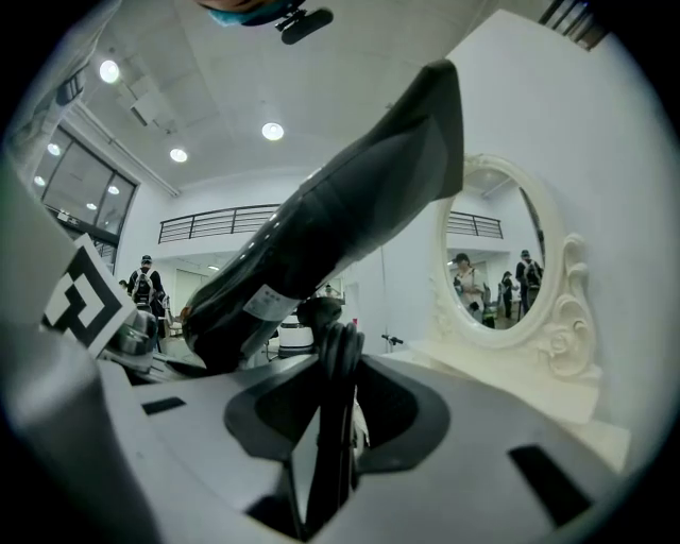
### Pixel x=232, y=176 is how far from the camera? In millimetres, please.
3764 millimetres

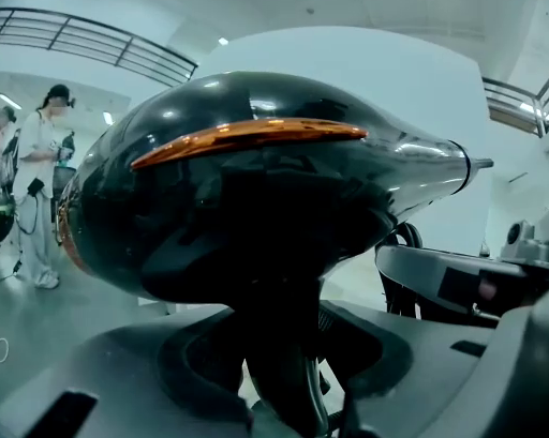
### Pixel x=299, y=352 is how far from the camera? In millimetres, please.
71 millimetres

